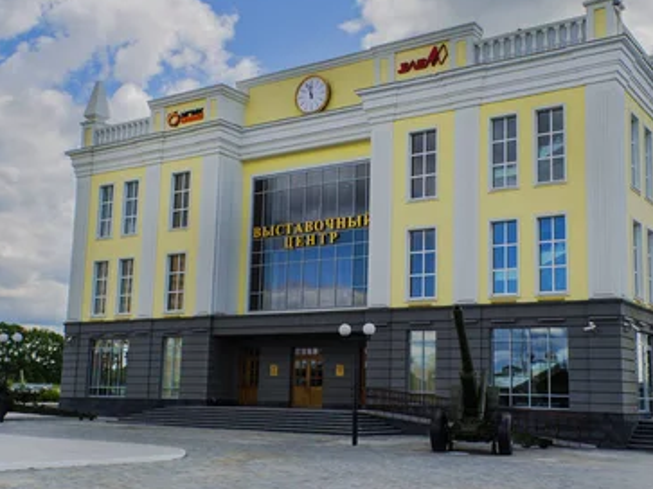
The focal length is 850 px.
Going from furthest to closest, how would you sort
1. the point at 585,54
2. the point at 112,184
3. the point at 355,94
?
the point at 112,184 → the point at 355,94 → the point at 585,54

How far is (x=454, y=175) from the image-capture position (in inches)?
1166

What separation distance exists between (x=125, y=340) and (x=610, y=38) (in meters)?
23.8

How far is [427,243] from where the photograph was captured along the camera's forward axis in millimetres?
30135

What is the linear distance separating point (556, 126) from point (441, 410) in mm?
11349

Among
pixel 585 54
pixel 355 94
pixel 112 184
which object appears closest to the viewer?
pixel 585 54

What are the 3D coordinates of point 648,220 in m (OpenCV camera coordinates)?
(11.01, -0.83, 28.78)

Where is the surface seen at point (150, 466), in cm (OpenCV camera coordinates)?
(-319, 403, 1568)

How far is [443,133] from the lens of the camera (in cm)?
3017

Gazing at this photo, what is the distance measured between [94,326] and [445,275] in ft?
58.4

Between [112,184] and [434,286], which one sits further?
[112,184]

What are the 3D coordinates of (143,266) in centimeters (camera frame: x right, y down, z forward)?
(-807, 99, 3806)

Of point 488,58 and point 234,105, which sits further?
point 234,105

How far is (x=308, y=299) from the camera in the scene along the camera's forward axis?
34289 mm

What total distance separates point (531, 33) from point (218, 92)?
1422 centimetres

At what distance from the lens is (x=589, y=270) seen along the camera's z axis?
1029 inches

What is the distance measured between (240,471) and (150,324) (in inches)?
896

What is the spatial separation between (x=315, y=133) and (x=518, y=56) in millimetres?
9587

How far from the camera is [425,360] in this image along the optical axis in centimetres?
2930

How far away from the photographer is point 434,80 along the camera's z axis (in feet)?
99.6

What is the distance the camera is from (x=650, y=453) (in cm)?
2303

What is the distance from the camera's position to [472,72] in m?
29.5

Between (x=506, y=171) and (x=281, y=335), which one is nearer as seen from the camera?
(x=506, y=171)
